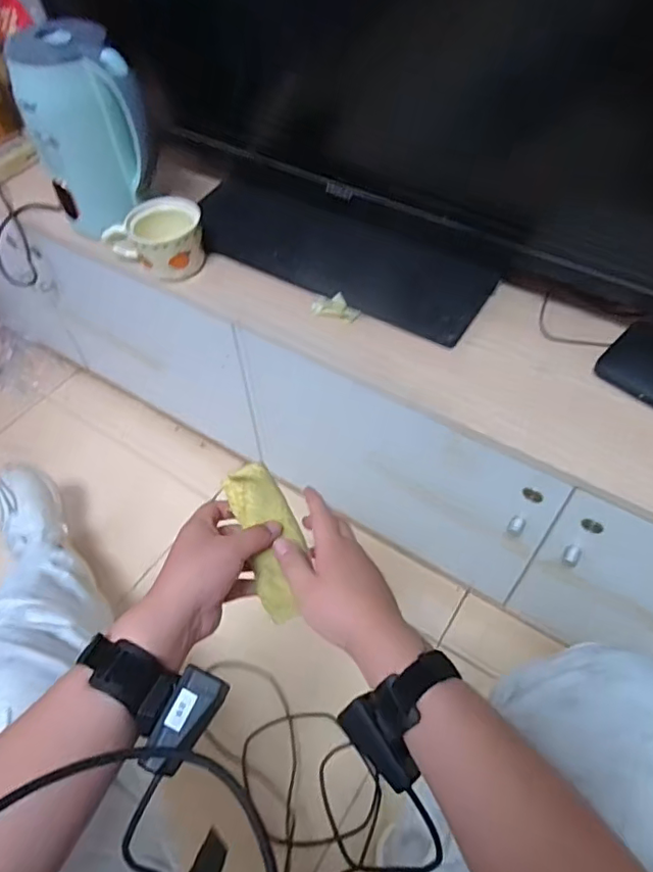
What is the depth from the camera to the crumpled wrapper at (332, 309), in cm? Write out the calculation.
Edges: (312, 303), (360, 315)
True size across the view ≈ 6.9 cm
Size in pixels = √((360 - 312)² + (315 - 303)²) = 49 px
Focal length ≈ 570 px
Distance = focal length × true size / size in pixels = 570 × 6.9 / 49 = 80.3 cm
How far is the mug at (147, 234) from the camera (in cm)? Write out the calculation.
Edges: (101, 240), (202, 240)
True size across the view ≈ 14.9 cm
Size in pixels = 202 - 101 = 101 px
Distance = focal length × true size / size in pixels = 570 × 14.9 / 101 = 84.1 cm
